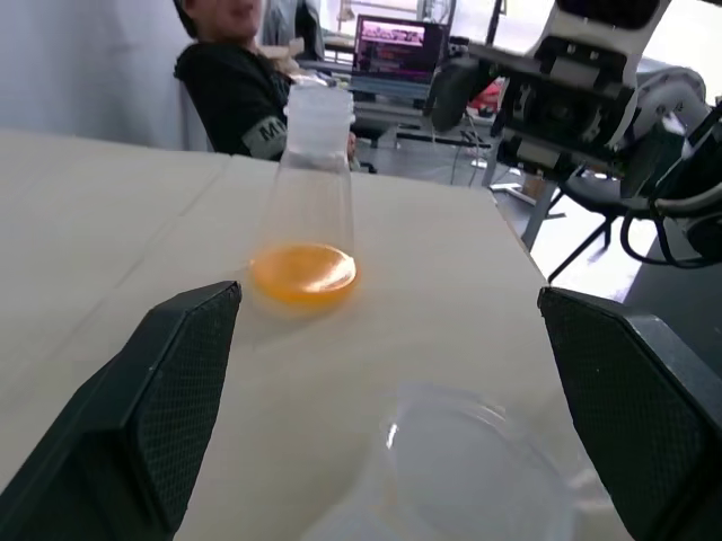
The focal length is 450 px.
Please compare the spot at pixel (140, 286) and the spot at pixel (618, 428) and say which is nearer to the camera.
spot at pixel (618, 428)
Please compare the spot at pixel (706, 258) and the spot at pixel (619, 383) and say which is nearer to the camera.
spot at pixel (619, 383)
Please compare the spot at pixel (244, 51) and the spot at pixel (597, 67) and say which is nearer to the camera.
spot at pixel (597, 67)
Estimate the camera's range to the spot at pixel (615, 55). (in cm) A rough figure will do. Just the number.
19
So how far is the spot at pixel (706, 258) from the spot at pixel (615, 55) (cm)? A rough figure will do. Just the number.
23
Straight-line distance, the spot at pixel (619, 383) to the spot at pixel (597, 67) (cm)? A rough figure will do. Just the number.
18
